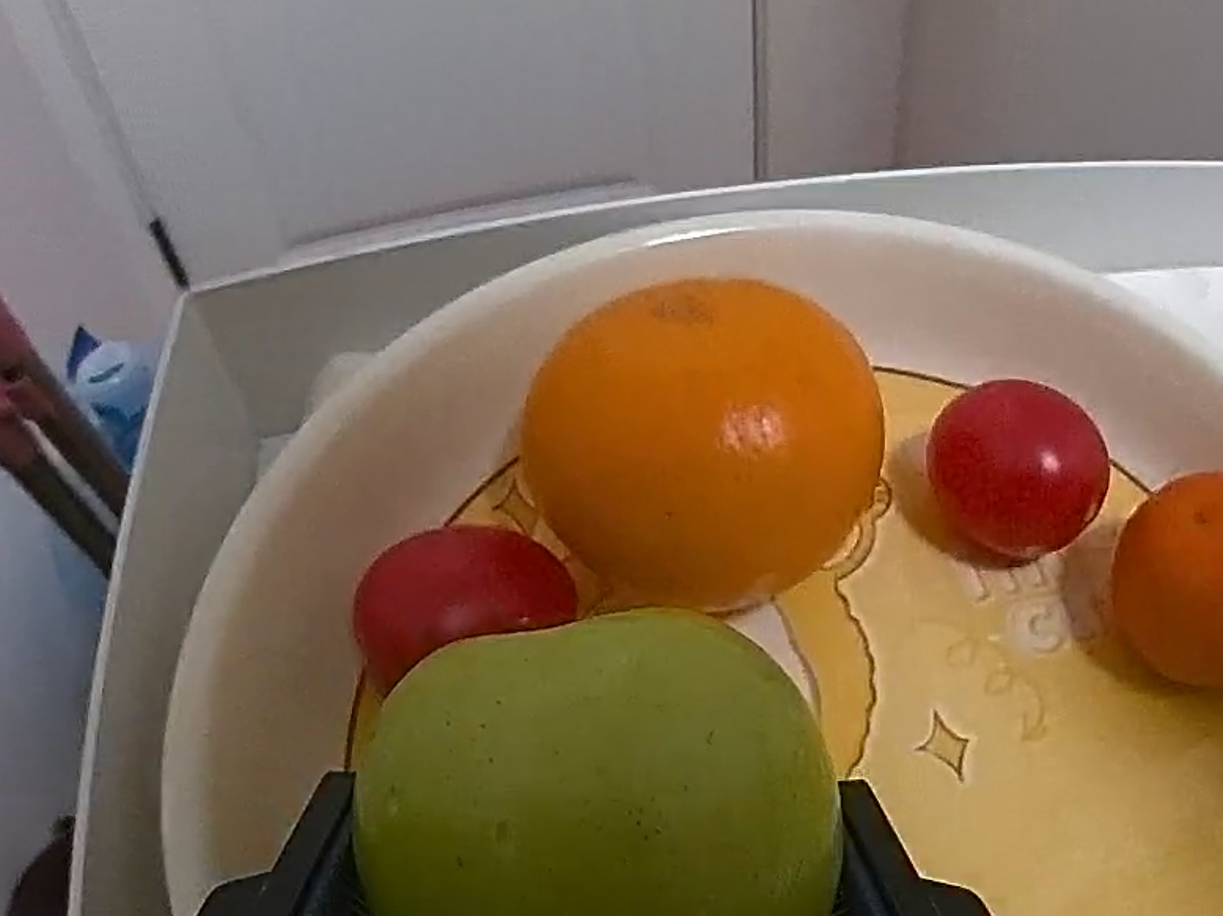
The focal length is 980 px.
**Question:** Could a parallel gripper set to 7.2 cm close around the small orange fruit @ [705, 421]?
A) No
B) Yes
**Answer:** B

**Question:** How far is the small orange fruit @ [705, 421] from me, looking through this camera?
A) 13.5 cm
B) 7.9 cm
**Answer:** A

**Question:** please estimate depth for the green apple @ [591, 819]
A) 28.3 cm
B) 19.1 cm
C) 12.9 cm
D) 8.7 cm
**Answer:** D

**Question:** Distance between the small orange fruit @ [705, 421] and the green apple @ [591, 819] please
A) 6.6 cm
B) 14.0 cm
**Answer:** A

